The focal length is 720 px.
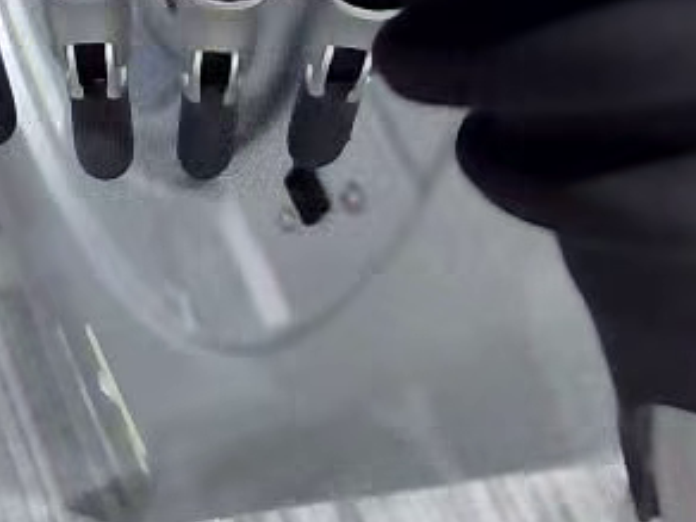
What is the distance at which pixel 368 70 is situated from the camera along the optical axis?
131 mm

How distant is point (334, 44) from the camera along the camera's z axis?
0.133m

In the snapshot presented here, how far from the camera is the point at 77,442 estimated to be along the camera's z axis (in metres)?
0.541

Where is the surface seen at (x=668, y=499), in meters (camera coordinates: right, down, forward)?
(0.044, 0.034, 0.110)

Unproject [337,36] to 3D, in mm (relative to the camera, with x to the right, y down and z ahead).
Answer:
(-2, -39, 128)

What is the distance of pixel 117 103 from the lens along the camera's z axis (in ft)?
0.513

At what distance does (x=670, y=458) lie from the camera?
0.105 meters

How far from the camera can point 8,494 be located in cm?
51.3

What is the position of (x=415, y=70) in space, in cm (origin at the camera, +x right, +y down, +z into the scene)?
(0.7, -2.1, 8.2)

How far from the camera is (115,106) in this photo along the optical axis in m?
0.157

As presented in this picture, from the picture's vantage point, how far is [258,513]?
0.571m

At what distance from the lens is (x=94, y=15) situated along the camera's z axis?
0.413ft

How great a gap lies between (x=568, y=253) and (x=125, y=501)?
20.80 inches
